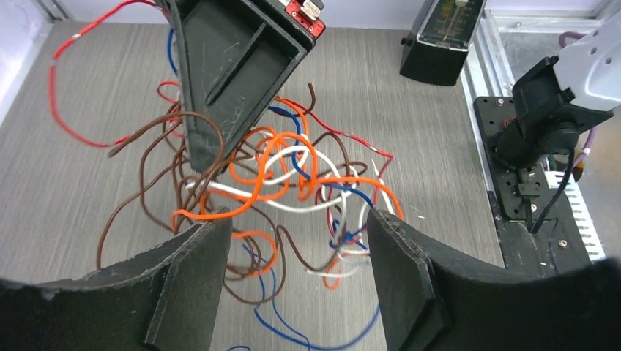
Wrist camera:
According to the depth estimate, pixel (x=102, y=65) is 521mm from the camera.
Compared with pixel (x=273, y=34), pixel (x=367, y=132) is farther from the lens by 316mm.
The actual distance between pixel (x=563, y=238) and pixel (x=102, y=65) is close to 731mm.
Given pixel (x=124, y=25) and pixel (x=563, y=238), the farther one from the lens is pixel (x=124, y=25).
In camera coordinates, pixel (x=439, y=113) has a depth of 491mm.
